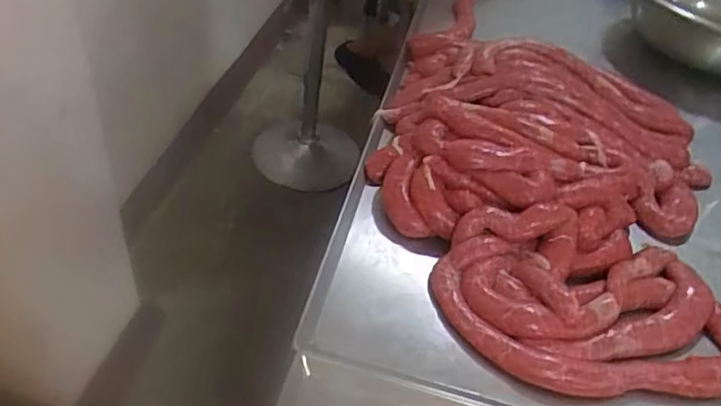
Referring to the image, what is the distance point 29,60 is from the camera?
846 millimetres

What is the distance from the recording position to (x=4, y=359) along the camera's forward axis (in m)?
1.04

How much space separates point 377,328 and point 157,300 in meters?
1.11

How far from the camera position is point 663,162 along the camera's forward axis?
801 mm

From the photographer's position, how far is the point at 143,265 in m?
1.59

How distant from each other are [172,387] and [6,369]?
43.7 cm

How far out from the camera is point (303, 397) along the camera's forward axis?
0.53m

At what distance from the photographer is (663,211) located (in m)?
0.76

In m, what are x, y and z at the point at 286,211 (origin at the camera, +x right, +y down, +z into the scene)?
(-0.227, 0.025, 1.784)

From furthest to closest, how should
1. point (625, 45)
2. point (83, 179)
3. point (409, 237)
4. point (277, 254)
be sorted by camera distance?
point (277, 254) → point (625, 45) → point (83, 179) → point (409, 237)

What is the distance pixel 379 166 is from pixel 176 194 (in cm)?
116.6

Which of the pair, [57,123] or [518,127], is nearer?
[518,127]

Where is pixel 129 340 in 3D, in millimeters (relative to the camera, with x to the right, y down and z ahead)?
(-584, 347, 1469)

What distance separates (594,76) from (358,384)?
0.59 metres

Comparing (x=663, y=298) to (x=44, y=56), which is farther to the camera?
(x=44, y=56)

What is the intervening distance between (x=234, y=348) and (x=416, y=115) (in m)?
0.93

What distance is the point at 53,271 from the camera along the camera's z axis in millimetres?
992

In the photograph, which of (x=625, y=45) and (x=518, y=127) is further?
(x=625, y=45)

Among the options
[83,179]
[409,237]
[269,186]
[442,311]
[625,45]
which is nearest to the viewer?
[442,311]

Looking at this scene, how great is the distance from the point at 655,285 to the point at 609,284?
6.6cm

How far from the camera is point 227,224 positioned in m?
1.73

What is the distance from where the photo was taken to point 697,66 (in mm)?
1053

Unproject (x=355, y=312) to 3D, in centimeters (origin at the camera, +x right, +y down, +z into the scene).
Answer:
(-0.5, 11.3, 60.2)
